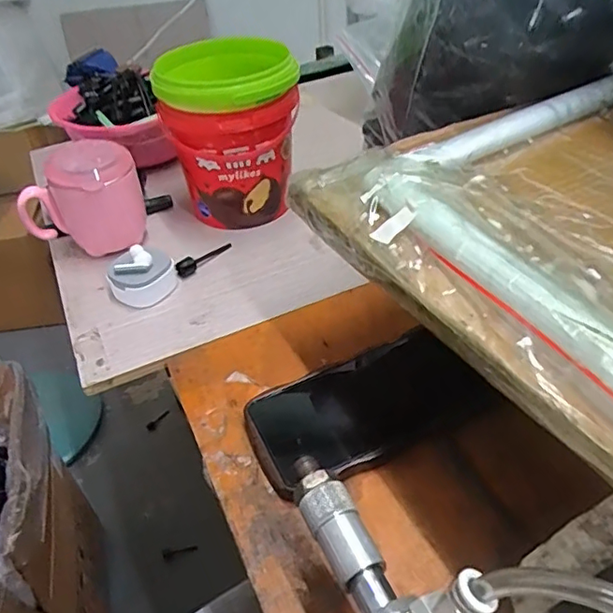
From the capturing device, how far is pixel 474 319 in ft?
0.800

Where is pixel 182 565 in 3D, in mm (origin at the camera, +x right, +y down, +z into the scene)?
(-238, 494, 1066)

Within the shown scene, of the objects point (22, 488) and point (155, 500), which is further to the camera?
point (155, 500)

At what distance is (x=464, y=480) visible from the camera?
34.2cm

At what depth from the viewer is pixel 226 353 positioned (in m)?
0.432

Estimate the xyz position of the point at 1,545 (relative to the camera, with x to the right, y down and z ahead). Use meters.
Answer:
(-0.337, 0.263, 0.608)

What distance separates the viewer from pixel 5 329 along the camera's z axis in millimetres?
1579

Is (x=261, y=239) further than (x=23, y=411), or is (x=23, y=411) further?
(x=23, y=411)

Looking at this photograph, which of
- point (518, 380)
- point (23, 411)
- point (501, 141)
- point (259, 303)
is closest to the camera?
point (518, 380)

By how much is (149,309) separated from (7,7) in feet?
4.761

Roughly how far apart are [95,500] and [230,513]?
0.985 m

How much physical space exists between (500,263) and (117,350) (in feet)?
1.045

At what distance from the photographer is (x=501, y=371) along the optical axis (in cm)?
22.8

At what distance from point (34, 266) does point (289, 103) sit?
1.186m

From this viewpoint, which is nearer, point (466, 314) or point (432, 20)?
point (466, 314)

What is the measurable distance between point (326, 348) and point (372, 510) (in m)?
0.137

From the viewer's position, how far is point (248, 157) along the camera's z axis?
0.515 meters

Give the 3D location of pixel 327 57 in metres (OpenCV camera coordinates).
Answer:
(0.037, -0.449, 0.985)

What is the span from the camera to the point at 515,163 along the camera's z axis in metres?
0.349

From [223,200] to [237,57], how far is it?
0.164 m

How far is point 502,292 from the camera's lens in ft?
0.796

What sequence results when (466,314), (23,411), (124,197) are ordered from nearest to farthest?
(466,314) < (124,197) < (23,411)

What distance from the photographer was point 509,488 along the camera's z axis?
335mm
